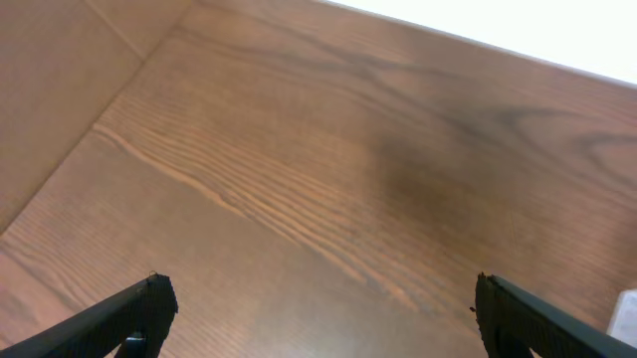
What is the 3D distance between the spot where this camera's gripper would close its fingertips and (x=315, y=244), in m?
0.275

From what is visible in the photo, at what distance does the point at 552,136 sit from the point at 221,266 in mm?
415

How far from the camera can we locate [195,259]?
379mm

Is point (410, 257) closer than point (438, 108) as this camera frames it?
Yes

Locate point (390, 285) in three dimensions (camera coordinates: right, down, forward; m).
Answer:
(0.073, 0.112, 0.340)

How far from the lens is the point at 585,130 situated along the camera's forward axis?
37.3cm

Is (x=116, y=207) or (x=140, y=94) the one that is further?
(x=140, y=94)

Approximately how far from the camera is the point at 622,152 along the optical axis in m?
0.358

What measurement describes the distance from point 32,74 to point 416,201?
486 millimetres

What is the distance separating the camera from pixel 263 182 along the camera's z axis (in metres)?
0.405

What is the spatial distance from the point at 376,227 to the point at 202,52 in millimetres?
381

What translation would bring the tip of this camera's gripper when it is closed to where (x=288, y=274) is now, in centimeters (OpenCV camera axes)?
(-3.6, 7.2, 26.3)

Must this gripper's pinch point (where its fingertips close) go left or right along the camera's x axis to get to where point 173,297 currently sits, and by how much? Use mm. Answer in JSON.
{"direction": "left", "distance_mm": 45}

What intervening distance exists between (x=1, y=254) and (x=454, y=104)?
61.6 cm

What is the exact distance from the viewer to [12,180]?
16.54 inches

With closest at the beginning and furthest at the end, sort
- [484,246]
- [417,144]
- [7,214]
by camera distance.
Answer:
[484,246], [417,144], [7,214]

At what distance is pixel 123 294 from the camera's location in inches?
3.01

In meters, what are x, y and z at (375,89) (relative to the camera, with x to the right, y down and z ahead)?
(0.073, -0.121, 0.434)

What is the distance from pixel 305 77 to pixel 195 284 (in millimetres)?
306

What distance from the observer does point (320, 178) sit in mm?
397

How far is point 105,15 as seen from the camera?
43.1cm

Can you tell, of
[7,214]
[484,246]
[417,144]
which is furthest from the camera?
[7,214]

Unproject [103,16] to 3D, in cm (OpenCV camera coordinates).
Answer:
(-29.3, -21.9, 42.9)

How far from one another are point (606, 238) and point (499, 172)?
0.392 ft

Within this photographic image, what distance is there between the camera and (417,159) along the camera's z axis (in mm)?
389

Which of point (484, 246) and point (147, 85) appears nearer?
point (484, 246)

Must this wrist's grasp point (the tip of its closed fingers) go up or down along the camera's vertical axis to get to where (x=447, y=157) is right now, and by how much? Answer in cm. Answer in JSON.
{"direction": "up", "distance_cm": 6.0}
